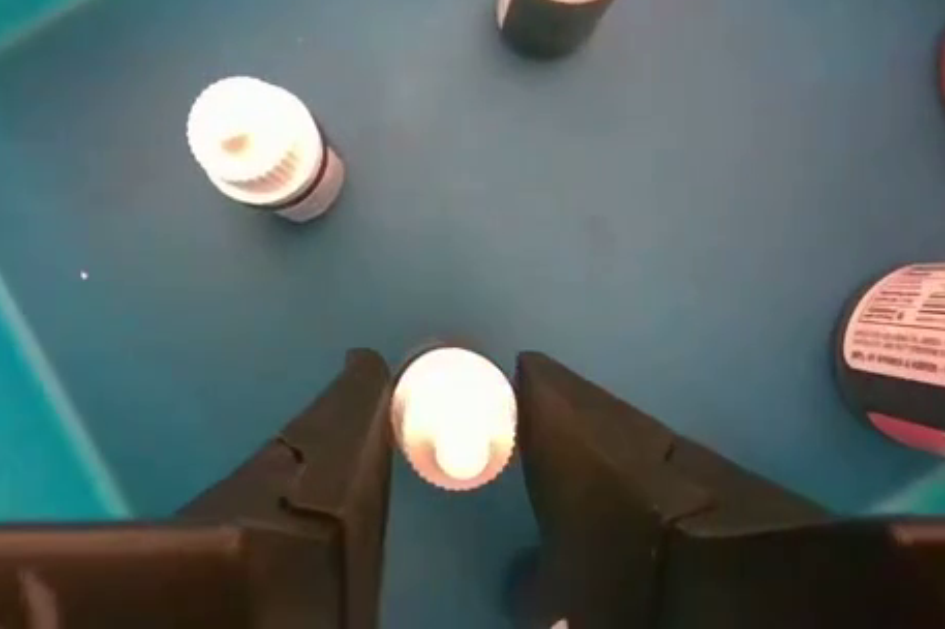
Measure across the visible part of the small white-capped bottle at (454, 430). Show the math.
Actual size ≈ 1.9 cm
Endpoints: (454, 346), (454, 489)
Apparent size = 489 − 346 = 143 px
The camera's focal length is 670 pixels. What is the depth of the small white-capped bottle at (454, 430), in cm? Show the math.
Depth = focal length × actual size ÷ apparent size = 670 × 1.9 ÷ 143 = 8.9 cm
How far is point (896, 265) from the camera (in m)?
0.13
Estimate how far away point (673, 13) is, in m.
0.13
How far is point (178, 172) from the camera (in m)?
0.13
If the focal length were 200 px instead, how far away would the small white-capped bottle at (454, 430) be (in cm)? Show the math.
Depth = focal length × actual size ÷ apparent size = 200 × 1.9 ÷ 143 = 2.7 cm
